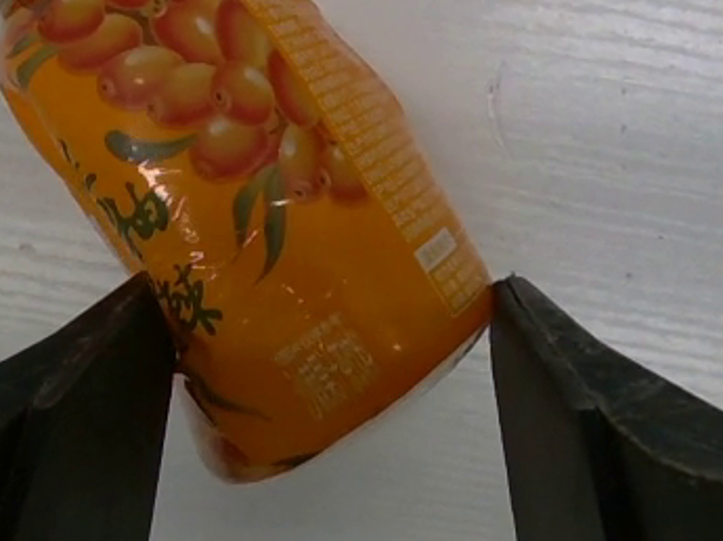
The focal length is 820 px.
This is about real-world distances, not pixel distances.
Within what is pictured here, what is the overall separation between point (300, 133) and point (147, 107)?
0.076 ft

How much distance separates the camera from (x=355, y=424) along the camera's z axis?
0.124 m

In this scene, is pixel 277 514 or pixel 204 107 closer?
pixel 204 107

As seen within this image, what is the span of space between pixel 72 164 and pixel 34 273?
64mm

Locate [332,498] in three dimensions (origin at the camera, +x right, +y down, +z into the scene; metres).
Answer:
(-0.007, 0.054, 0.201)

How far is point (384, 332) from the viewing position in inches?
4.87

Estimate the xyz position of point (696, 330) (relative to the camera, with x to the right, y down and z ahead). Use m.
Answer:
(0.081, 0.014, 0.199)

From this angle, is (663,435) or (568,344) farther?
(568,344)

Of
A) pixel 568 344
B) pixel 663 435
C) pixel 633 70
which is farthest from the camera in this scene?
pixel 633 70

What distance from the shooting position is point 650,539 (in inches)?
2.58

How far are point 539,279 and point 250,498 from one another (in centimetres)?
8.5

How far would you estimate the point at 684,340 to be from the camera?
0.199 meters

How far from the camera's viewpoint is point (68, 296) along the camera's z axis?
183 millimetres

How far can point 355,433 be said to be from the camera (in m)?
0.126

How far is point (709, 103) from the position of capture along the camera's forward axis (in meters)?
0.186

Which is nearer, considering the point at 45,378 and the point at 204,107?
the point at 45,378

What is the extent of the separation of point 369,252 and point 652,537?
0.067 m

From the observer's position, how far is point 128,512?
0.372 ft

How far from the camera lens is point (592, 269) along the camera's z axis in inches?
7.58

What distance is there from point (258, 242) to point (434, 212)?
0.100 feet

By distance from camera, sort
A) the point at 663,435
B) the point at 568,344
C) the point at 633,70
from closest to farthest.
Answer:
the point at 663,435 → the point at 568,344 → the point at 633,70

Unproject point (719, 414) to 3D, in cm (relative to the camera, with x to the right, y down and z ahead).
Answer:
(3.8, 1.5, 8.7)

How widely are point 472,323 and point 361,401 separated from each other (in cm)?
2.3
